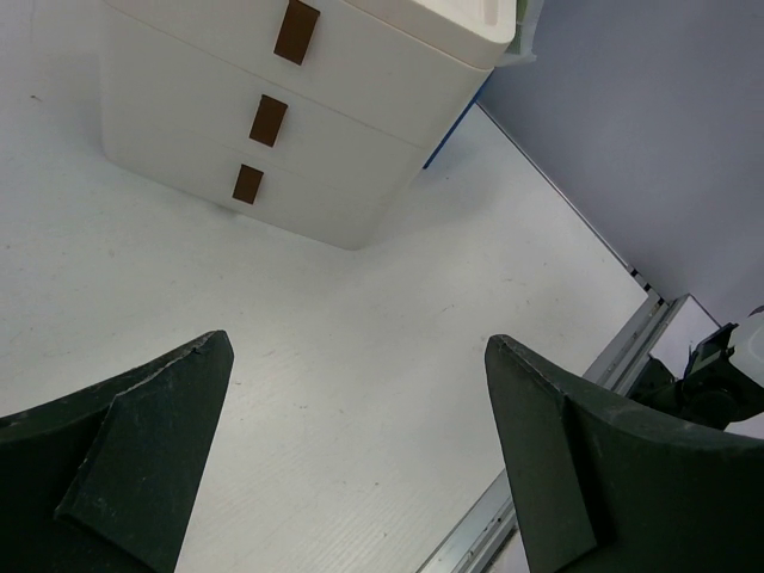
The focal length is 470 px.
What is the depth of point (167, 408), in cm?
10.7
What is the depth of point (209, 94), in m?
0.353
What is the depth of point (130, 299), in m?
0.375
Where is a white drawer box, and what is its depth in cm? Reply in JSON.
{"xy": [155, 74], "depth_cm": 34.5}
